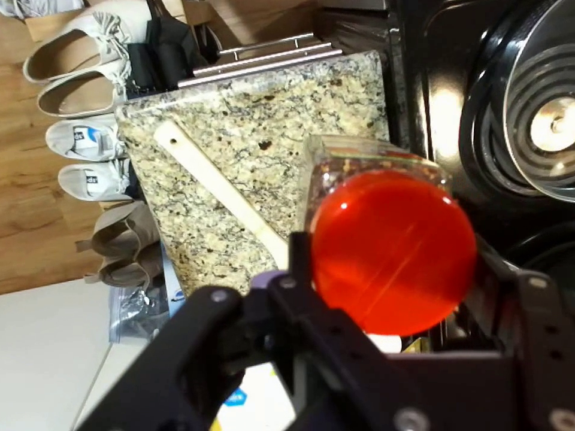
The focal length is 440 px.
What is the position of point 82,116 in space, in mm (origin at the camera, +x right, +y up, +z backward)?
(-368, 179, -810)

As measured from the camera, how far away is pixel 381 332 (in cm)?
15.3

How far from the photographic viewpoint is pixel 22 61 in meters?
1.215

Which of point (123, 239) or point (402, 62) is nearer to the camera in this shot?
point (402, 62)

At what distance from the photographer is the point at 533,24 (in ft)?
1.202

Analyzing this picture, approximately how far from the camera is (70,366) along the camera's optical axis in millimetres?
1101

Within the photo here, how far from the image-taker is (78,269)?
4.901ft

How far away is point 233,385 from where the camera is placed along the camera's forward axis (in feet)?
0.386

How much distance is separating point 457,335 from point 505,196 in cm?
18.2

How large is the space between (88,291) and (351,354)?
1.481m

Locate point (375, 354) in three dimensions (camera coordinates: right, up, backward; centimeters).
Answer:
(1.8, -2.8, -8.7)

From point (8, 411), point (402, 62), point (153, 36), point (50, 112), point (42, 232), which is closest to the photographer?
point (402, 62)

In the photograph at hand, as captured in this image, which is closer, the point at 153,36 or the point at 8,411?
the point at 153,36

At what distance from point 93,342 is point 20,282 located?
533mm

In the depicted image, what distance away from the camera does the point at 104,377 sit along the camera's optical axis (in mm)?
1035

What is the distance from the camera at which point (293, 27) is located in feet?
3.899

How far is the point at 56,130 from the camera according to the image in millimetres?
832

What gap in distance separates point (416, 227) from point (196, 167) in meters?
0.368

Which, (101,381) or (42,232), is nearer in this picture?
(101,381)

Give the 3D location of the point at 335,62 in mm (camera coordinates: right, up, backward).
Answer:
(49, 157, -448)

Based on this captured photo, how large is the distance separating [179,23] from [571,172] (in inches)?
24.64

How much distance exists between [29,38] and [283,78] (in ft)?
3.460

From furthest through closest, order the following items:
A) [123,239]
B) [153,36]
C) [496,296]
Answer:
[123,239]
[153,36]
[496,296]
